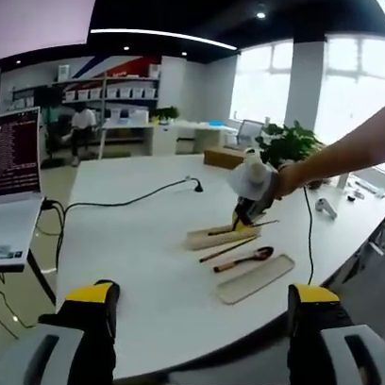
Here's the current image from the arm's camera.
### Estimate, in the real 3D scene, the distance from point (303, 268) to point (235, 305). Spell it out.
twenty-three centimetres

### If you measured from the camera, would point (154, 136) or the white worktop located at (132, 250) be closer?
the white worktop located at (132, 250)

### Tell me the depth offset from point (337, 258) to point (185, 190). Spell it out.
thirty-six centimetres

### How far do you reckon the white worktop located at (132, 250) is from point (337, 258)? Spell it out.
sixty-one centimetres

